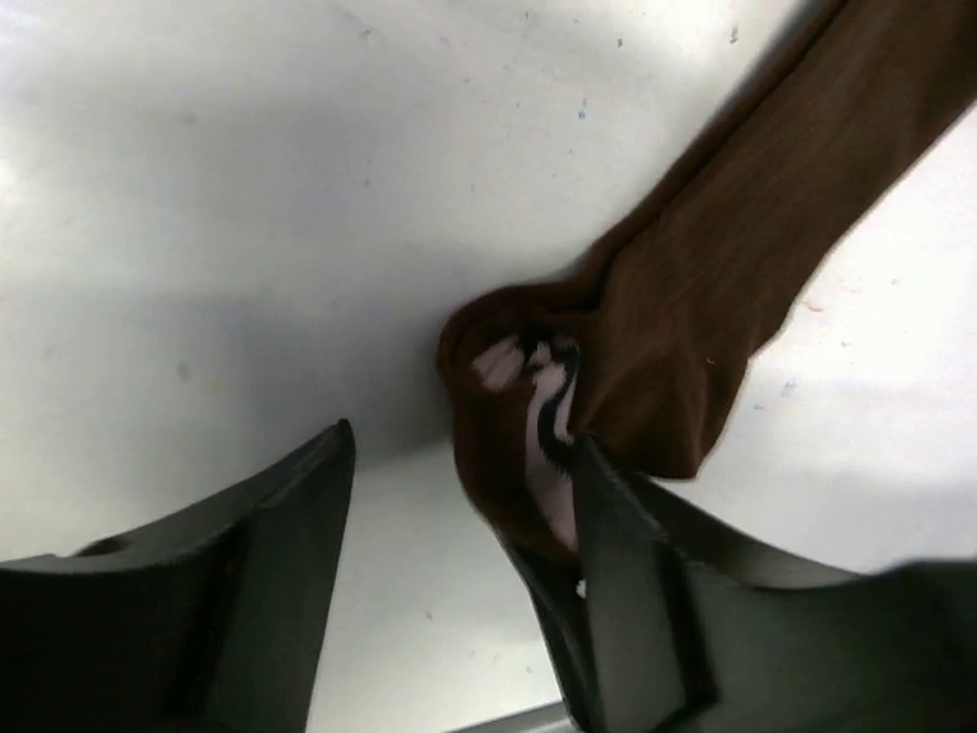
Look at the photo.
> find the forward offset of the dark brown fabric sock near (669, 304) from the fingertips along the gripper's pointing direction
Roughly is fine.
About 5 centimeters, forward only.
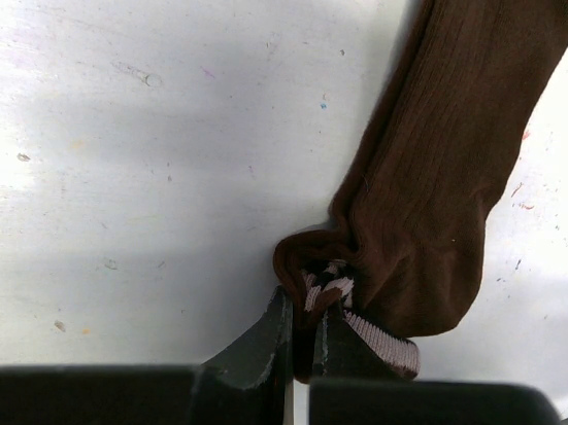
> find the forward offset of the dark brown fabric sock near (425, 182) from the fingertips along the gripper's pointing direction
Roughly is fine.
About 4 centimeters, forward only.
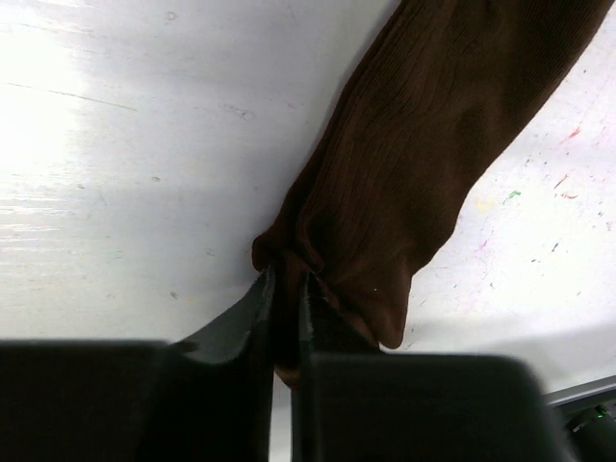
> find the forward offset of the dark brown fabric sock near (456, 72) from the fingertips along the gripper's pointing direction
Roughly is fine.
About 5 centimeters, forward only.
